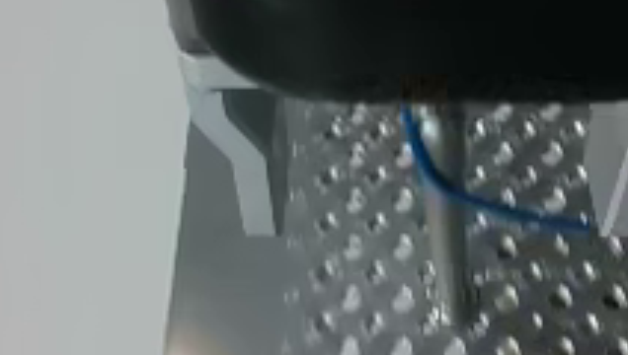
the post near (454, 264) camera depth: 288 mm
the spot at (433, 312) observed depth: 342 mm
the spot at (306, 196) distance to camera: 369 mm
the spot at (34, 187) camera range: 392 mm
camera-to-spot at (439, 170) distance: 220 mm
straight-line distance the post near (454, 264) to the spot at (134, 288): 142 mm
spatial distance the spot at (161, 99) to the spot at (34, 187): 65 mm
